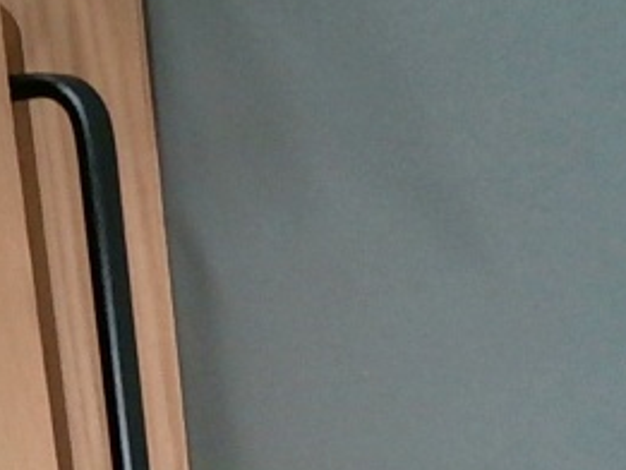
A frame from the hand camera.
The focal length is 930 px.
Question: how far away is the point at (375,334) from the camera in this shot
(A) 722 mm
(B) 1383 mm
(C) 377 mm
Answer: (C)

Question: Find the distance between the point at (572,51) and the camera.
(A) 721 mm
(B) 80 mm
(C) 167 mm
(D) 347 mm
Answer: (D)

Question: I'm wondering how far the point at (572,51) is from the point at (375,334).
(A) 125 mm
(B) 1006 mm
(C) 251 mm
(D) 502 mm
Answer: (A)

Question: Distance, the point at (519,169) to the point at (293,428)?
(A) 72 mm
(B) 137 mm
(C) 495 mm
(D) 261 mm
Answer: (B)

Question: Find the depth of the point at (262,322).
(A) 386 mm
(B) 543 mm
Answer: (A)

